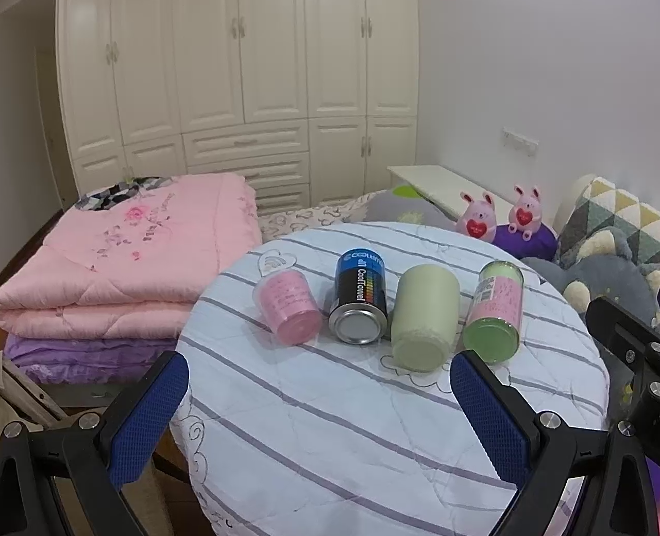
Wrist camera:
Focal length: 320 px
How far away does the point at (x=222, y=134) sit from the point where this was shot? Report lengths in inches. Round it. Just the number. 67
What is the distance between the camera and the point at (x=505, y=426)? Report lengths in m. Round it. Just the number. 0.07
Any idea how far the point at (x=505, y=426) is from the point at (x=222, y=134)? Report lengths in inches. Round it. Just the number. 77
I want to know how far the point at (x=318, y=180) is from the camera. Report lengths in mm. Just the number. 2041
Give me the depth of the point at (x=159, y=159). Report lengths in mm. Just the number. 1650
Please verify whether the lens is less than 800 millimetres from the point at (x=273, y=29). No.
